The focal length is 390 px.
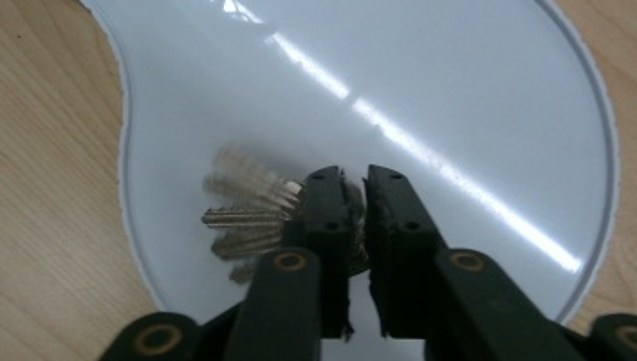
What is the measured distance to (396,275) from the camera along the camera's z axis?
77 mm

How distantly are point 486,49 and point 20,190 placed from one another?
0.18 meters

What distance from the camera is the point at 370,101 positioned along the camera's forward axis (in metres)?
0.14

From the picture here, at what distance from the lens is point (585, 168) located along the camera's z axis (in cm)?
13.3

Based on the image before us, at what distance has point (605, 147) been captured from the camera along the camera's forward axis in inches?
5.21

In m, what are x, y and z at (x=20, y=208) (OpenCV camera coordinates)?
(-0.116, 0.011, 0.152)

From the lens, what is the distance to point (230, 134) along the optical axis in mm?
138

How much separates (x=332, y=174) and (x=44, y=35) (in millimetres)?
130

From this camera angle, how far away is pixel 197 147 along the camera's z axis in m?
0.14

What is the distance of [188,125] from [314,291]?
95mm

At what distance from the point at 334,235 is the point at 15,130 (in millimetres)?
145

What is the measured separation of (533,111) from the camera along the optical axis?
0.439ft

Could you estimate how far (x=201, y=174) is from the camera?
0.14 m

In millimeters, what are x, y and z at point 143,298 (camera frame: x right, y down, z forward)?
(-68, 46, 152)

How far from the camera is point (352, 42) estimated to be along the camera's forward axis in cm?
13.6

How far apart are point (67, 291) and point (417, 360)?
13.5 cm

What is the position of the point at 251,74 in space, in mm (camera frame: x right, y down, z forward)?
(-23, -37, 137)

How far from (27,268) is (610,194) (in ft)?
0.71
